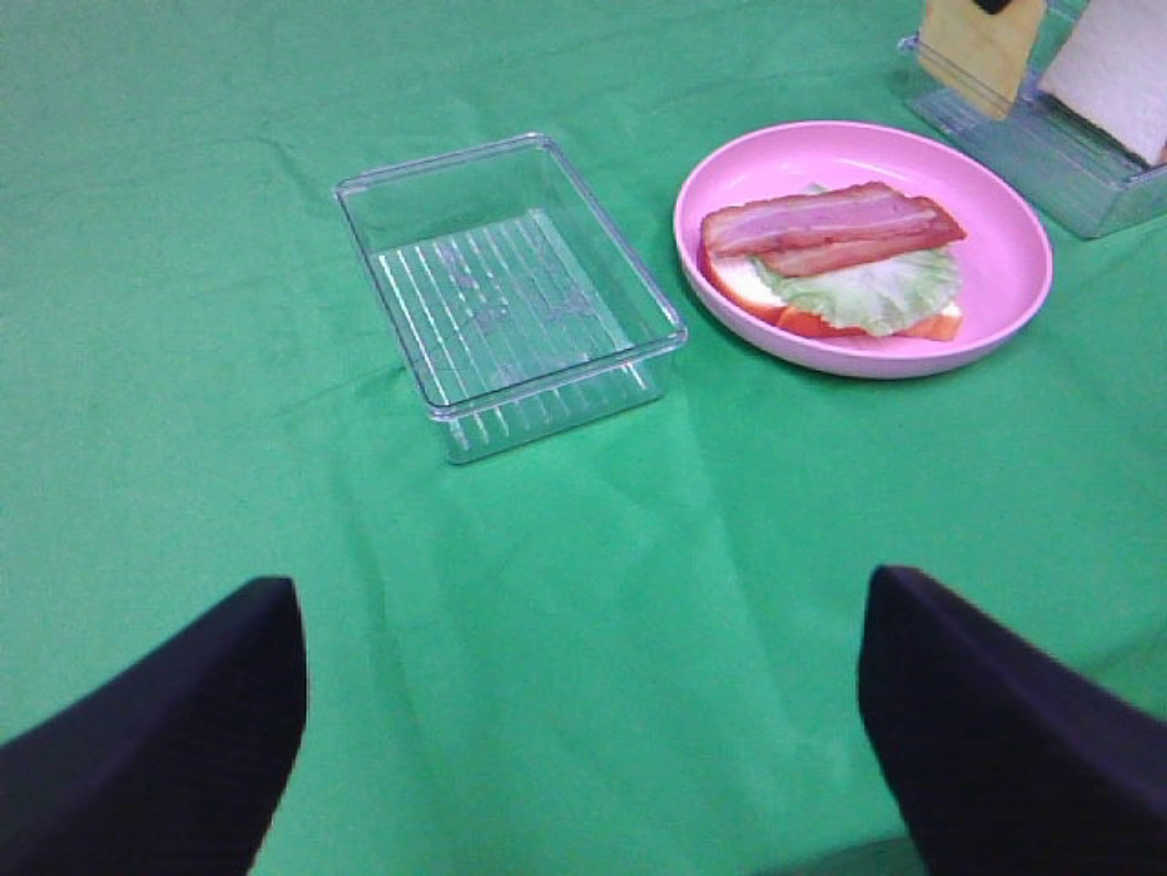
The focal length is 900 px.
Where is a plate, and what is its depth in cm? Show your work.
Pixel: (1003, 256)
Opposite edges: (675, 213), (1049, 288)
Apparent size = sqrt((1049 - 675)^2 + (288 - 213)^2) = 381 px
True size ≈ 20.6 cm
Depth = focal length * true size / apparent size = 900 * 20.6 / 381 = 48.7 cm
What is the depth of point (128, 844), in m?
0.08
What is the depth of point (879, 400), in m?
0.47
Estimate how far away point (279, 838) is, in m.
0.33
